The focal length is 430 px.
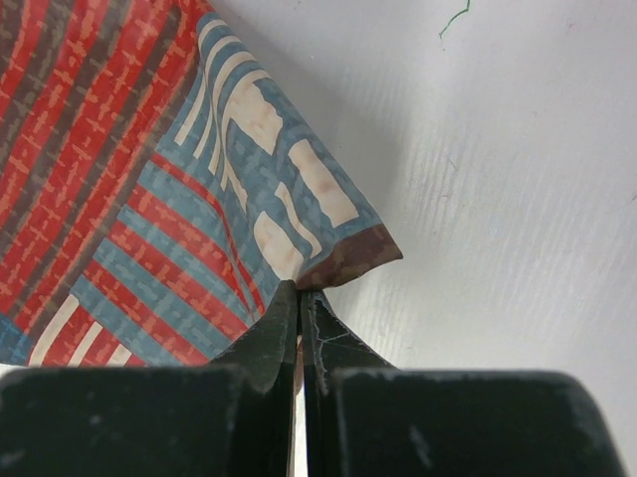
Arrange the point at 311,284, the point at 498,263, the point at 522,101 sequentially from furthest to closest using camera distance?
1. the point at 498,263
2. the point at 522,101
3. the point at 311,284

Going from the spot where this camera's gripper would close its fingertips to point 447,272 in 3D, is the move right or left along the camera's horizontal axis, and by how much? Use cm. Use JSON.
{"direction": "right", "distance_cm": 6.7}

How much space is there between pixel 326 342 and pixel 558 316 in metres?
0.16

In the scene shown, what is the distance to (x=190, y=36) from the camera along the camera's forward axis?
18.0cm

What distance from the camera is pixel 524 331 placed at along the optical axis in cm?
21.0

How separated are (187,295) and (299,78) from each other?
11.5 cm

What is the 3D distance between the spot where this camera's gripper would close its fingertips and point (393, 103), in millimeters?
90

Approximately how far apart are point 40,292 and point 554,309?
0.26m

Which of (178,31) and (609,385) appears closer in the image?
(178,31)

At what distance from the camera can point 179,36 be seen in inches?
7.10

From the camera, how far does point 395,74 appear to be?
17.9 cm

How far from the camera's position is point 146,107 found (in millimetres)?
191

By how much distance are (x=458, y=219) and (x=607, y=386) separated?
0.12m

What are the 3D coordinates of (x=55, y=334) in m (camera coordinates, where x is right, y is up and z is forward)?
(-0.142, -0.052, 0.226)

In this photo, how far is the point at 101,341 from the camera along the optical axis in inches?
8.75

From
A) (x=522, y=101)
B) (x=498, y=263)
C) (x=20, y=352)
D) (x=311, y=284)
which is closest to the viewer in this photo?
(x=311, y=284)

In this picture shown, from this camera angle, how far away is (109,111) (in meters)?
0.19

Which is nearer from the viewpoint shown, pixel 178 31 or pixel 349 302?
pixel 178 31

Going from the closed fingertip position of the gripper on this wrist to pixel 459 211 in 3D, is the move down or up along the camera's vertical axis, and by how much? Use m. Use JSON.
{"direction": "up", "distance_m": 0.030}

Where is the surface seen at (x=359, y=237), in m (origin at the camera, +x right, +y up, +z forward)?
(0.012, 0.000, 0.128)

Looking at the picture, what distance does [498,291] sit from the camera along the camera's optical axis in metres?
0.20

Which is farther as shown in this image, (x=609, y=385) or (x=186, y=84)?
(x=609, y=385)

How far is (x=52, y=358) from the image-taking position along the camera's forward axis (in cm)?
23.0

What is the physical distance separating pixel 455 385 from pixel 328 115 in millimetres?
167

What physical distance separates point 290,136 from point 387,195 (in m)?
0.07

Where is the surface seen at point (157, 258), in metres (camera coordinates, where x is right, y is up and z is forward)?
(-0.079, -0.010, 0.208)

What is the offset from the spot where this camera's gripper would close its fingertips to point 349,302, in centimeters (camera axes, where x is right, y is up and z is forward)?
(2.2, -1.5, 6.7)
